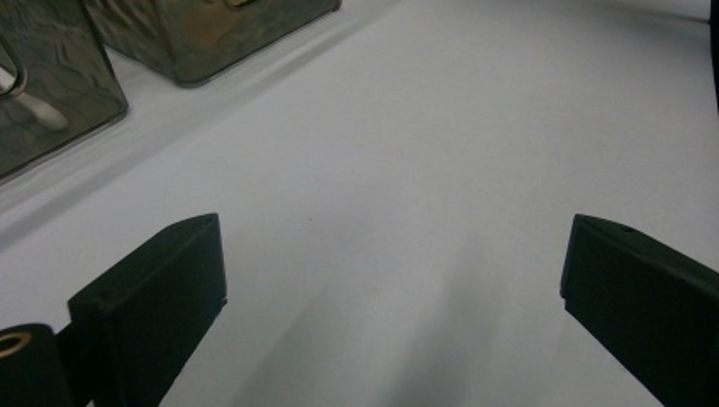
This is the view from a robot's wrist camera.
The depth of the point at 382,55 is 24.4 centimetres.
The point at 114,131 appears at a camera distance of 17.5 centimetres.
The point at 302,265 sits 14.1 centimetres from the camera.
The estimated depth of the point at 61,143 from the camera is 16.2 centimetres.
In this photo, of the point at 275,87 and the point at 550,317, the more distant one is the point at 275,87.
